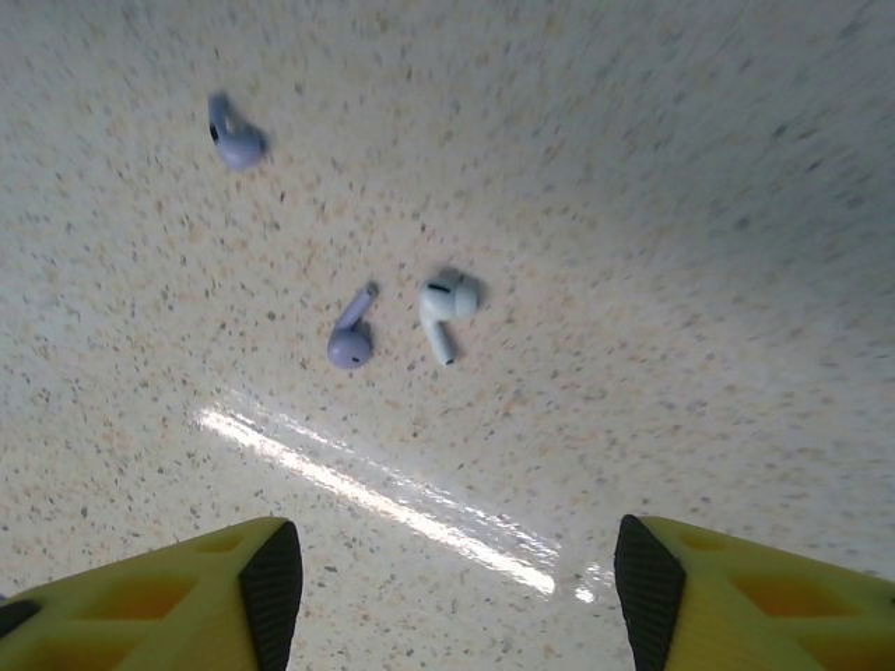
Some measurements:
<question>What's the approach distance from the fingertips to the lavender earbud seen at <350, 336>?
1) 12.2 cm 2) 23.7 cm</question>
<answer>1)</answer>
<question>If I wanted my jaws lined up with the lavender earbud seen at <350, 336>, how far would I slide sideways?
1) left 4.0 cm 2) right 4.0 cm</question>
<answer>1)</answer>
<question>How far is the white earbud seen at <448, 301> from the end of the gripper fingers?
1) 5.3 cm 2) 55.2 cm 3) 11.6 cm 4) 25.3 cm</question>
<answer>3)</answer>
